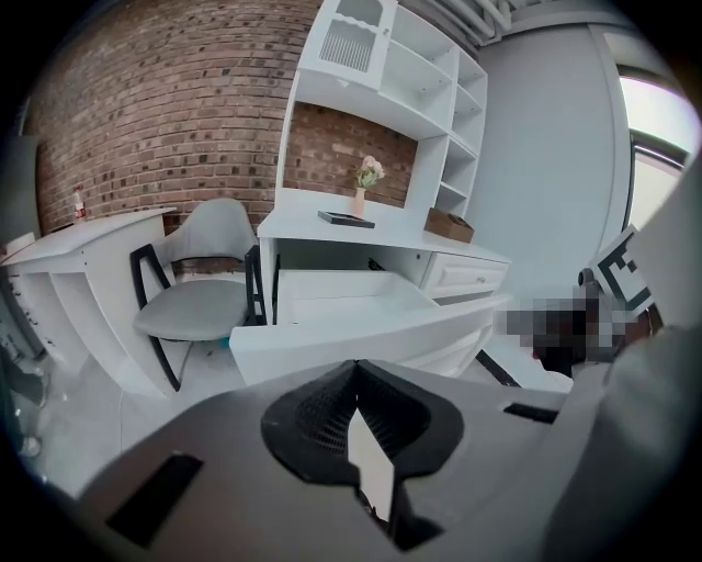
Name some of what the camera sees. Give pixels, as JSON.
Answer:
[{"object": "drawer", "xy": [362, 335]}]

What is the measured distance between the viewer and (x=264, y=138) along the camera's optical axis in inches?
23.52

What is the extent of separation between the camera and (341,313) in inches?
15.71

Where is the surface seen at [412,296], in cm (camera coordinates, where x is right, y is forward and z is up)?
(16.3, 42.8, -4.7)

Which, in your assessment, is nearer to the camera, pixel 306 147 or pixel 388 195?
pixel 306 147

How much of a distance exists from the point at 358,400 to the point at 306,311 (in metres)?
0.306

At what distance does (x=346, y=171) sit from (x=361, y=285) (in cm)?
69.9

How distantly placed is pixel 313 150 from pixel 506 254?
130.4 centimetres

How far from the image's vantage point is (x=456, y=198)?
2.833ft

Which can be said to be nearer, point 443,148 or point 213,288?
point 213,288

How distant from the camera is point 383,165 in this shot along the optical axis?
2.818ft

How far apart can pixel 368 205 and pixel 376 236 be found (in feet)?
2.031

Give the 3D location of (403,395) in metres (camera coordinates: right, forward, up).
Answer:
(0.023, 0.065, -0.053)

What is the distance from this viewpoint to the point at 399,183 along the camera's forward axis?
949 millimetres

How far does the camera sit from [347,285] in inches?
17.90

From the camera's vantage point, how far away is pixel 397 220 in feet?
3.159

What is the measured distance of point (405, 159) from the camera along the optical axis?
880 millimetres

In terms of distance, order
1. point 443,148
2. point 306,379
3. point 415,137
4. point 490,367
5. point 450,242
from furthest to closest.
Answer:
point 490,367 → point 415,137 → point 443,148 → point 450,242 → point 306,379
